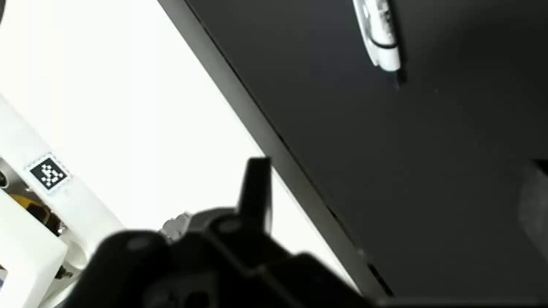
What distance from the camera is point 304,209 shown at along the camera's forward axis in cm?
33.4

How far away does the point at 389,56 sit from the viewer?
242 millimetres

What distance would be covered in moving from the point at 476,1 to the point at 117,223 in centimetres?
31.4

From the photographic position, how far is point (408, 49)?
0.794ft

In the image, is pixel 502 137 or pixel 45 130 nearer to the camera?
pixel 502 137

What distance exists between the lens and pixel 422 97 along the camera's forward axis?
251 mm

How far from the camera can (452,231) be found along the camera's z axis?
0.28 metres

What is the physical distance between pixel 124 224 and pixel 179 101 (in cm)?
13.6

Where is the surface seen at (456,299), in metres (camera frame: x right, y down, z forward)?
(0.104, 0.083, 0.309)

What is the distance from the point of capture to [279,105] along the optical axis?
29.1 cm

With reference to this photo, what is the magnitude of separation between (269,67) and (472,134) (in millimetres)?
107

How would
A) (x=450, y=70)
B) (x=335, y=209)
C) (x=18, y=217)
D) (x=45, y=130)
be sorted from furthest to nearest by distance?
1. (x=45, y=130)
2. (x=18, y=217)
3. (x=335, y=209)
4. (x=450, y=70)

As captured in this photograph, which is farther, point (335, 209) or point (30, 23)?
point (30, 23)

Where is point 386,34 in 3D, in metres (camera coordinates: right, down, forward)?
(0.051, -0.054, 0.237)

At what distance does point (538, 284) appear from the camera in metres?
0.28

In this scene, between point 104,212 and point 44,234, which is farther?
point 104,212

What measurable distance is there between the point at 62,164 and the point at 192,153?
0.13m

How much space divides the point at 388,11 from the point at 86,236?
0.949 feet

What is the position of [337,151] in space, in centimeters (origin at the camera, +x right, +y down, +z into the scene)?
(3.4, -0.1, 29.0)

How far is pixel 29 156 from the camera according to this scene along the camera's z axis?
16.11 inches

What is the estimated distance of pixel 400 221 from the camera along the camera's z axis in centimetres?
29.6

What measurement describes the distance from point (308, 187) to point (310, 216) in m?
0.02

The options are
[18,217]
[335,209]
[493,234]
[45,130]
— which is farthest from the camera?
[45,130]
